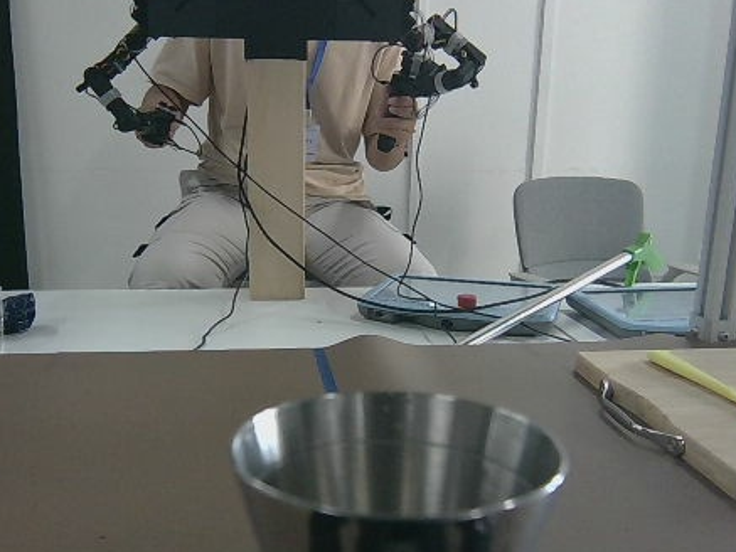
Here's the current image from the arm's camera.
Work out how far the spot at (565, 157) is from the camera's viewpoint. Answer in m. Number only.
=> 2.76
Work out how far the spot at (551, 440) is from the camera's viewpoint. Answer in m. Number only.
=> 0.25
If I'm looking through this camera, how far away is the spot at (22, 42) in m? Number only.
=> 2.34
